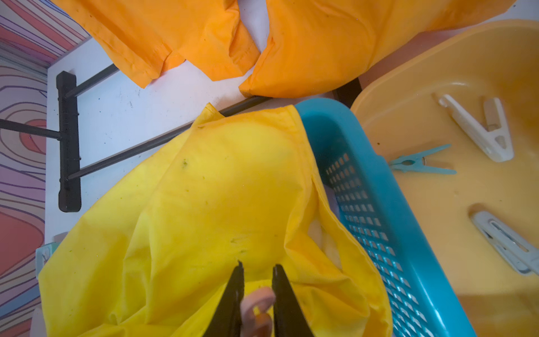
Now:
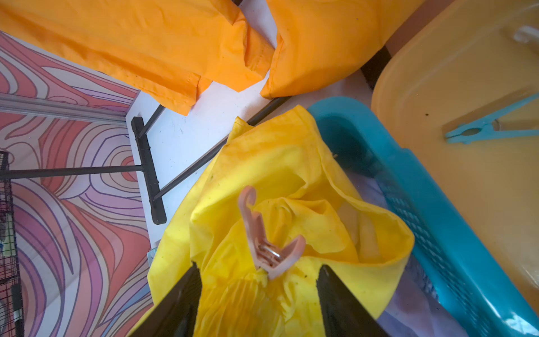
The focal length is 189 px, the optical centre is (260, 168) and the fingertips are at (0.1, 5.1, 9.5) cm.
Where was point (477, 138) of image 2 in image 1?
[411, 168]
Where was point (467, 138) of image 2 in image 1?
[405, 167]
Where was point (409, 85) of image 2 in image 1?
[370, 115]
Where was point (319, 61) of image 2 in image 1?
[307, 71]
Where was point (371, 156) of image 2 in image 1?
[345, 161]
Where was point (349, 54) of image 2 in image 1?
[337, 70]
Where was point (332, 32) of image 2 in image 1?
[326, 46]
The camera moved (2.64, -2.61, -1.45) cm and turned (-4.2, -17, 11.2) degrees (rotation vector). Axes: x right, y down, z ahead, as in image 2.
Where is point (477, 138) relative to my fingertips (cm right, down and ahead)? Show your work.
Same point in image 1: (411, 168)
Lens distortion: small
Corrected for the turn = (411, 168) rotated by (4.2, 17, -11.2) degrees = (532, 103)
Shift in x = 532 - 477 = 55 px
Pixels from centre = 532 - 260 = 272 px
Depth = (focal length * move right - pixels from centre * move ahead) / shift = (189 * 2.64 - 272 * (-1.45)) / 55 = (498.96 - (-394.4)) / 55 = 893.36 / 55 = 16.2 cm
Right of the camera: about 18.7 cm
Down from the camera: about -2.4 cm
Offset = (right, down, depth) - fingertips = (18.7, -2.4, 16.2) - (0.1, 5.1, 9.5) = (18.6, -7.5, 6.7) cm
Between the fingers? no
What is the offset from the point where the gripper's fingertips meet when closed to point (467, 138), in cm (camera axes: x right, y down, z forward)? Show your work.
Same point in image 1: (405, 167)
Lens distortion: small
Corrected for the turn = (405, 167) rotated by (4.2, 17, -11.2) degrees = (521, 104)
Shift in x = 521 - 467 = 54 px
Pixels from centre = 521 - 260 = 261 px
Depth = (focal length * move right - pixels from centre * move ahead) / shift = (189 * 2.64 - 261 * (-1.45)) / 54 = (498.96 - (-378.45)) / 54 = 877.41 / 54 = 16.2 cm
Right of the camera: about 17.9 cm
Down from the camera: about -2.4 cm
Offset = (right, down, depth) - fingertips = (17.9, -2.4, 16.2) - (0.1, 5.1, 9.5) = (17.8, -7.5, 6.7) cm
Between the fingers? no
